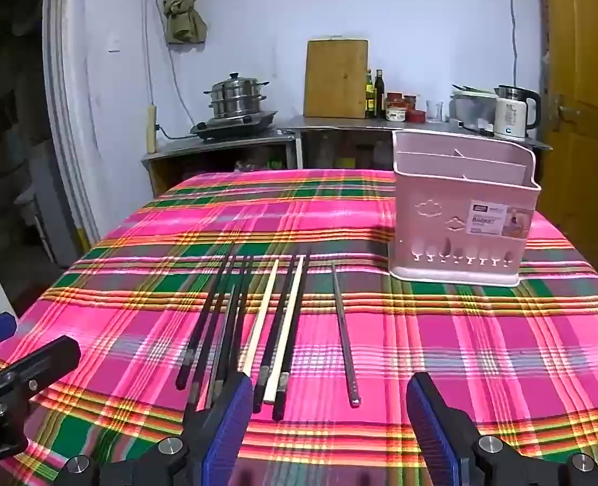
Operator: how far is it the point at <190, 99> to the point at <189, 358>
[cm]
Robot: 188 cm
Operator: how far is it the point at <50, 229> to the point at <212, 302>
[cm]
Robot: 210 cm
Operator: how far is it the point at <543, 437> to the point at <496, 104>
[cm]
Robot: 142 cm
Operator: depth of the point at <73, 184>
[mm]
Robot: 1209 mm
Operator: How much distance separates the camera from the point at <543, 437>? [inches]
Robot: 6 in
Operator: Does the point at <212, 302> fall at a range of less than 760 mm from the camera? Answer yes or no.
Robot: Yes
